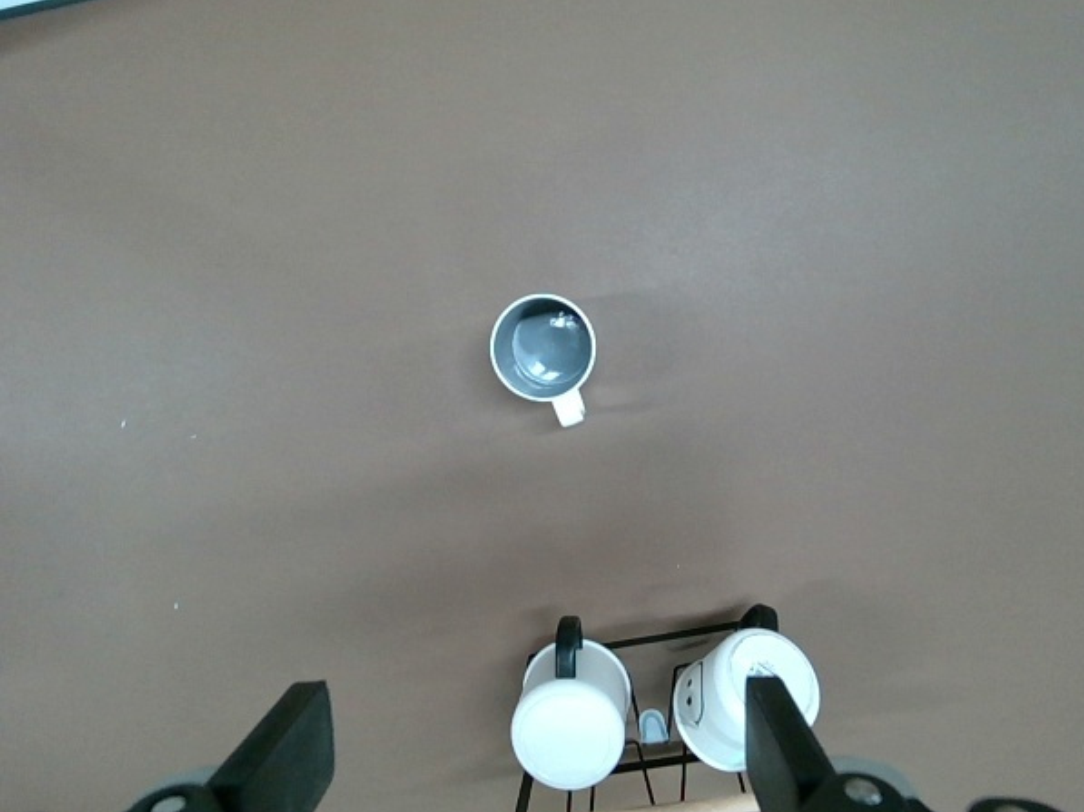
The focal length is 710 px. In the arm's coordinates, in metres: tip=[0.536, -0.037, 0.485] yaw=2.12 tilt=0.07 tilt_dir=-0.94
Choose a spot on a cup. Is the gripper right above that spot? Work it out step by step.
Cup: at (574, 696)
Going straight down, the gripper lands at: (605, 435)
Offset right in the image ≈ -0.021 m
Offset up in the image ≈ -0.180 m
Image right, in the arm's axes = (cos(yaw), sin(yaw)) = (cos(2.12), sin(2.12)) = (-0.522, 0.853)
Image up, in the arm's axes = (-sin(yaw), cos(yaw)) = (-0.853, -0.522)
Move = offset right * image right + offset up * image up = -0.021 * (-0.522, 0.853) + (-0.180) * (-0.853, -0.522) = (0.165, 0.076) m
Goal = tip + move = (0.536, -0.037) + (0.165, 0.076) = (0.701, 0.039) m
Distance to move = sqrt(0.165^2 + 0.076^2) = 0.182 m
Lined up (within 0.02 m)? 0.182 >= 0.02, so no
